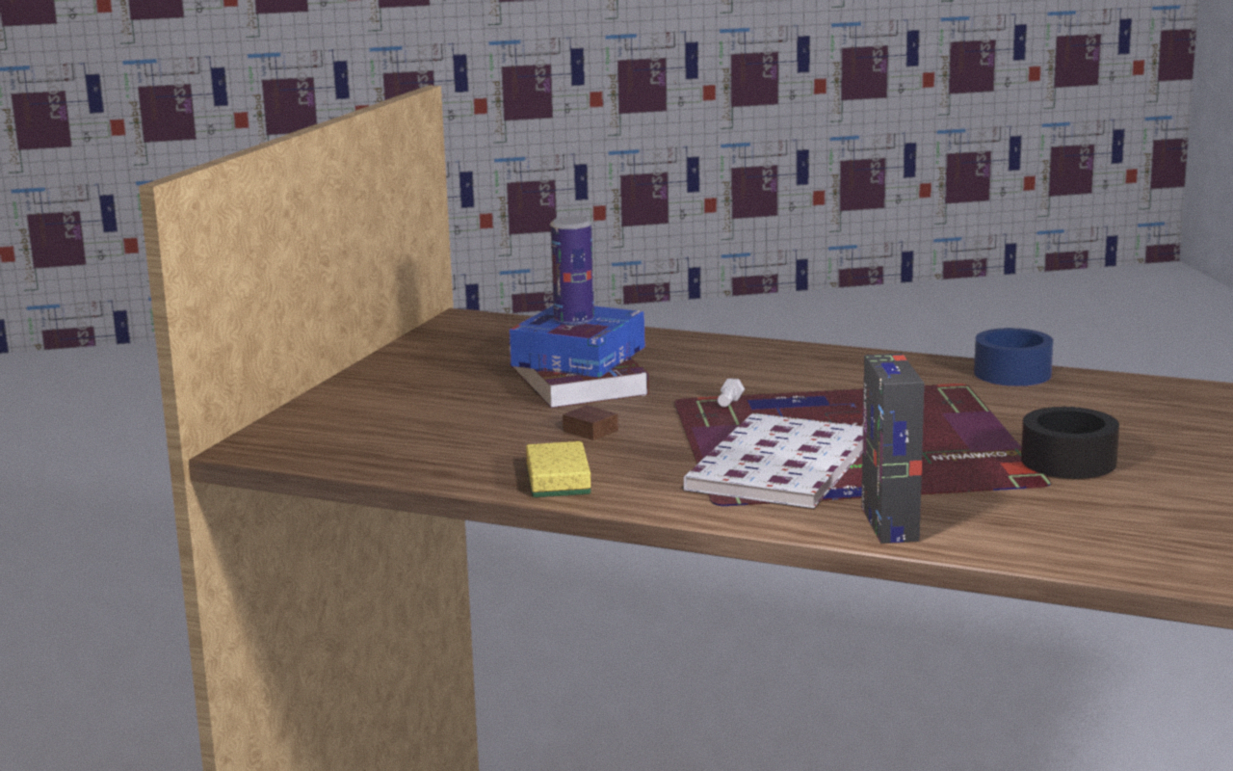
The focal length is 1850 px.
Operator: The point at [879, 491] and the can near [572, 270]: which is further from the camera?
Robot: the can near [572, 270]
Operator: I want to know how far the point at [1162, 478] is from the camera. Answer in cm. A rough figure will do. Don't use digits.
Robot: two hundred six centimetres
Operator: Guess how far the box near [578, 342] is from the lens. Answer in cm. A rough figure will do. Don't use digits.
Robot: two hundred thirty-five centimetres
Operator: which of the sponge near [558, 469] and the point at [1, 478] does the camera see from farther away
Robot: the point at [1, 478]
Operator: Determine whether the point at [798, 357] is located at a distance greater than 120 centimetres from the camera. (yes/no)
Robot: yes
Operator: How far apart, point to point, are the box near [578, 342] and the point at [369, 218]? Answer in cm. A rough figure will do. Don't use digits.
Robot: thirty-nine centimetres
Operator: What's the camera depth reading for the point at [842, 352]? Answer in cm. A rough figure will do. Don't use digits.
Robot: two hundred fifty-three centimetres
